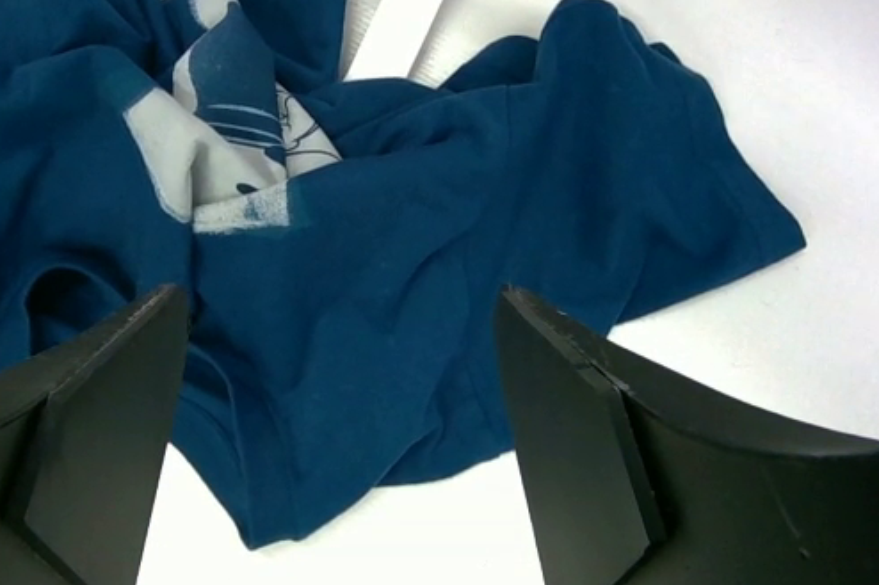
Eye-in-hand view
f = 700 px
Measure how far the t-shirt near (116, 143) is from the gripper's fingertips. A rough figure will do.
20 centimetres
